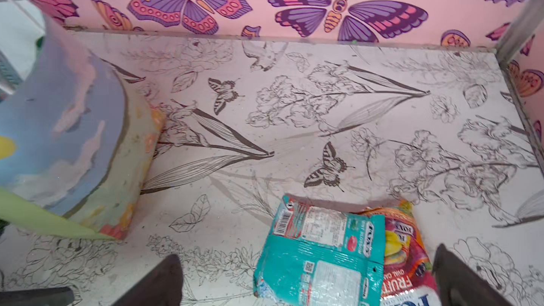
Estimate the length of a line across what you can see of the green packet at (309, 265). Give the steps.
Actual size ≈ 16.5 cm
Opposite edges: (260, 256), (382, 280)
Apparent size = √((382 - 260)² + (280 - 256)²) = 124 px
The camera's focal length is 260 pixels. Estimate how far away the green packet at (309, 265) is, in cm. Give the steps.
Distance from the camera = focal length · actual size / apparent size = 260 · 16.5 / 124 = 34.6 cm
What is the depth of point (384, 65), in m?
0.56
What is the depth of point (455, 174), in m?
0.43
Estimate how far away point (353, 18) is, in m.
0.59
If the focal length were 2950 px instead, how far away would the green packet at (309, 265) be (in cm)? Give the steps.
Distance from the camera = focal length · actual size / apparent size = 2950 · 16.5 / 124 = 392.5 cm
